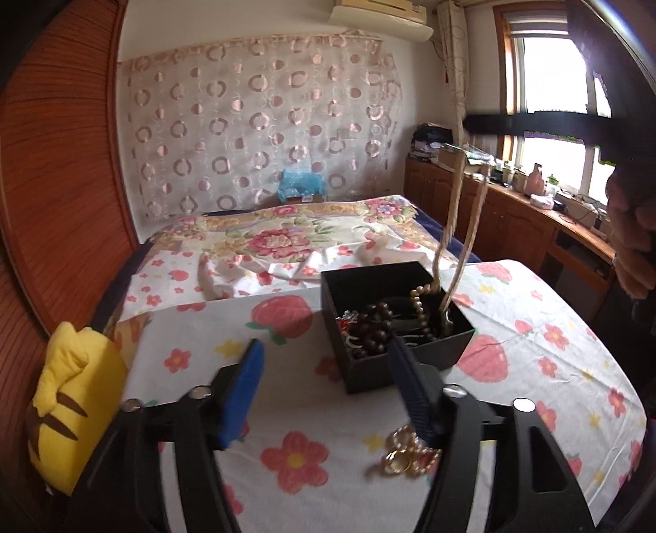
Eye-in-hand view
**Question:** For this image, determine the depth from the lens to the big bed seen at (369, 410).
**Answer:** roughly 20.6 centimeters

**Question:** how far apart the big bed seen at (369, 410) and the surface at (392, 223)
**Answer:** roughly 117.0 centimeters

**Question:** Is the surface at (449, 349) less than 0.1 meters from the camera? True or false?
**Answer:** false

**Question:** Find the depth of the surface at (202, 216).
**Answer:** roughly 126.5 centimeters

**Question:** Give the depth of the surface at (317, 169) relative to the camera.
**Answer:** roughly 197.2 centimeters

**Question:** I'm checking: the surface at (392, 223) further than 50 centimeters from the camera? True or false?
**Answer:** true

